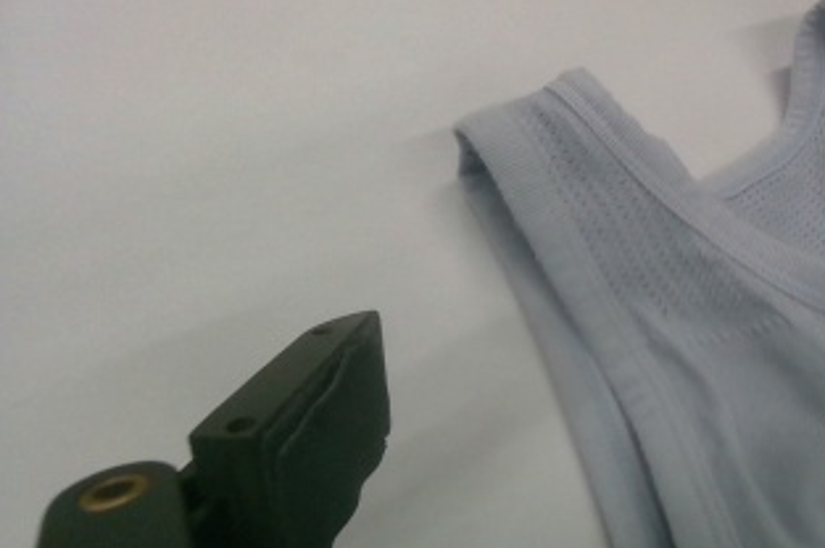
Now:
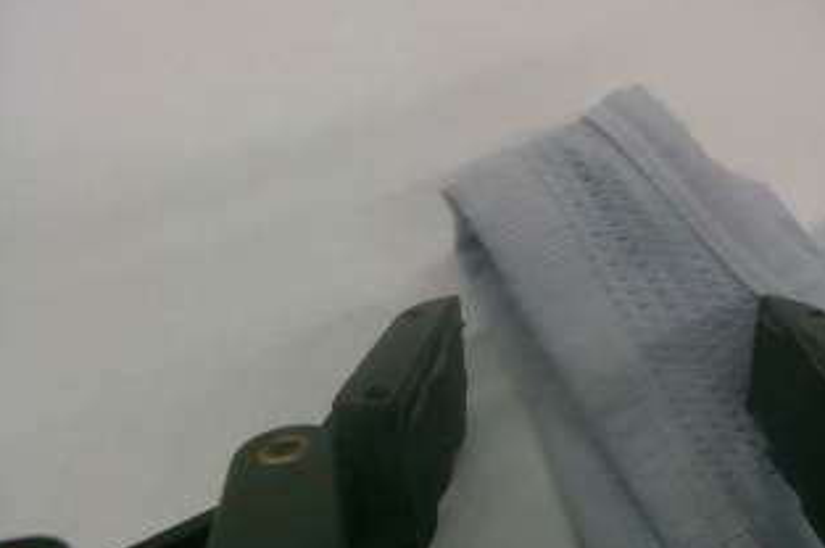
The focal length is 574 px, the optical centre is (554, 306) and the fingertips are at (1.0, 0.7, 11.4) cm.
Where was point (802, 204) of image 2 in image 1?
[693, 159]
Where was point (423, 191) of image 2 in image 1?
[427, 141]
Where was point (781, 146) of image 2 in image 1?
[681, 127]
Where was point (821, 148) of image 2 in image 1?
[709, 131]
